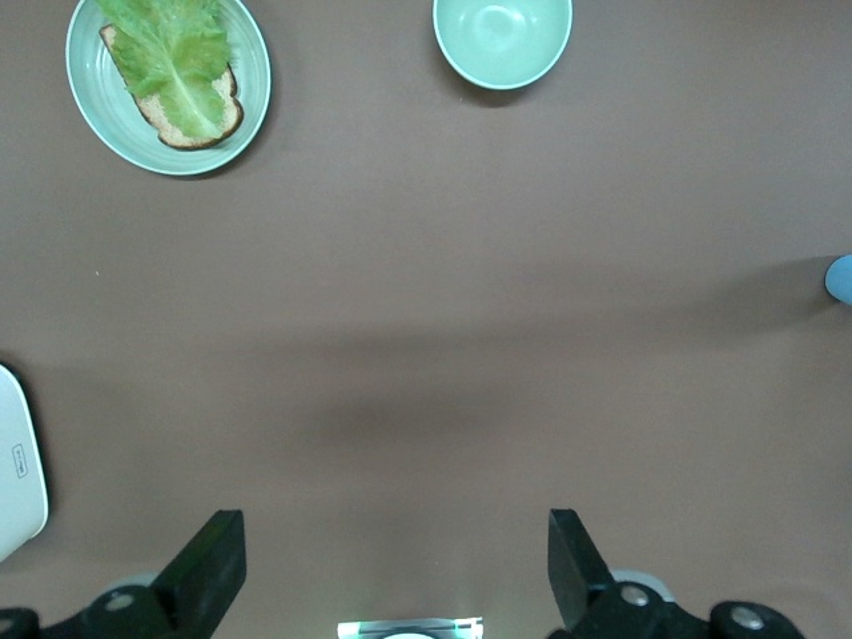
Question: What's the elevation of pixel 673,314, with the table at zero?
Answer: 0.0 centimeters

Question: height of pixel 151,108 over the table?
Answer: 2.3 centimeters

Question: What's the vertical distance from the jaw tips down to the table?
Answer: 44.4 centimeters

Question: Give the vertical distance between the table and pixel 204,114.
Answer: 4.1 centimeters

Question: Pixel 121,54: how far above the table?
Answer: 2.3 centimeters

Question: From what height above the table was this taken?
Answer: 59.1 centimeters

